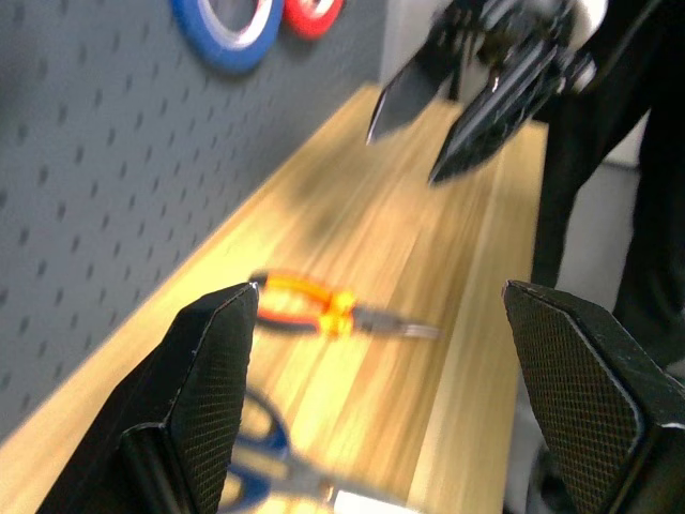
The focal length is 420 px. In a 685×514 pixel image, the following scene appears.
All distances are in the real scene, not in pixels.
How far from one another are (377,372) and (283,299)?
0.10 meters

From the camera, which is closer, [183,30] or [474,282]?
[183,30]

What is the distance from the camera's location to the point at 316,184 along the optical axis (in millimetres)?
454

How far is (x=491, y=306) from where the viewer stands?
0.35 meters

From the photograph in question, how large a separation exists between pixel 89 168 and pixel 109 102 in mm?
42

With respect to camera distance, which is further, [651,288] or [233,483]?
[651,288]

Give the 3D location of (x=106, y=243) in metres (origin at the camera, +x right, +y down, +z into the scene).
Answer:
(-0.160, -0.011, 0.285)

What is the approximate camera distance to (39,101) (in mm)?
212

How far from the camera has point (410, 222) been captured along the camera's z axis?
0.42 meters

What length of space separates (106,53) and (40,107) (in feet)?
0.16

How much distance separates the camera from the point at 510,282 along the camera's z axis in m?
0.11

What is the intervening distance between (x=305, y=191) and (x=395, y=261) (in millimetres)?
130

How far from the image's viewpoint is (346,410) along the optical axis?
279 millimetres

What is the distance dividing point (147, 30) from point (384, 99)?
0.15 m

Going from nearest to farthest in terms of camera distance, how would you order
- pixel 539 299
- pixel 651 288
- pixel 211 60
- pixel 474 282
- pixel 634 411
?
pixel 634 411, pixel 539 299, pixel 211 60, pixel 474 282, pixel 651 288

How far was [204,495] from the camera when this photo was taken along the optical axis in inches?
2.70

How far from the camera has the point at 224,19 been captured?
295mm

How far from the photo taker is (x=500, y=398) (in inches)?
11.69

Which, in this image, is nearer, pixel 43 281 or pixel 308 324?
pixel 43 281

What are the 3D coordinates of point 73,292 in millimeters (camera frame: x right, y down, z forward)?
(-175, 22, 272)

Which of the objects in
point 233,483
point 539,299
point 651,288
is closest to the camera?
point 539,299

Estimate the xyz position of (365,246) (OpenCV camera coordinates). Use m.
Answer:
(0.022, -0.012, 0.394)

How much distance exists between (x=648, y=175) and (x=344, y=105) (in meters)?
0.65
